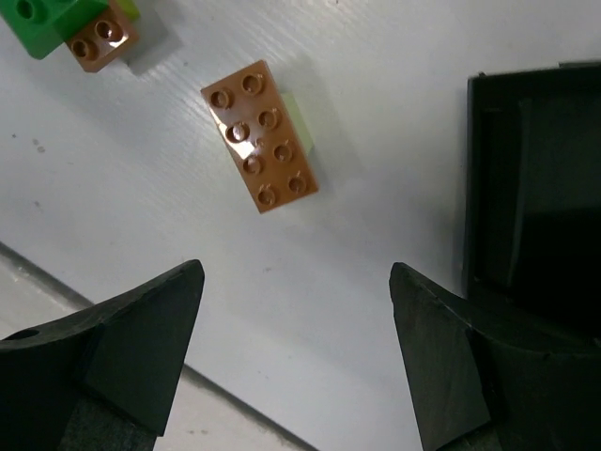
How far apart, point to point, are the orange-brown brick located at x=263, y=134 and the black tray located at x=535, y=188?
(A) 6.0 inches
(B) 4.1 inches
(C) 8.7 inches
Answer: A
Give me the depth of the black tray located at x=535, y=188.
(A) 8.0 inches
(B) 13.9 inches
(C) 4.6 inches
Answer: A
what depth is the orange-brown brick located at x=263, y=134 at
(A) 6.6 inches
(B) 11.1 inches
Answer: A
which one closer to camera, the point at x=547, y=42 or the point at x=69, y=154?
(A) the point at x=547, y=42
(B) the point at x=69, y=154
Answer: A
Range to the point at x=188, y=219?
(A) 20.5 inches
(B) 9.4 inches
Answer: B
